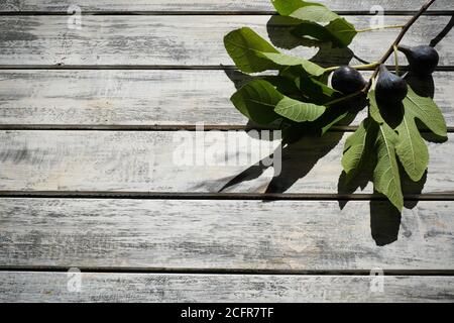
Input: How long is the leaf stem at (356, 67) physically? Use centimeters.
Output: roughly 7.0 cm
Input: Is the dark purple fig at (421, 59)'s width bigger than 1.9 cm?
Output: yep
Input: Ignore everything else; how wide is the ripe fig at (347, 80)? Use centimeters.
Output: roughly 4.3 cm
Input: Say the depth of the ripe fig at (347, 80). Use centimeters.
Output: roughly 93.6 cm
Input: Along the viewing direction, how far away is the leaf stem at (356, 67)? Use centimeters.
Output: roughly 97.0 cm
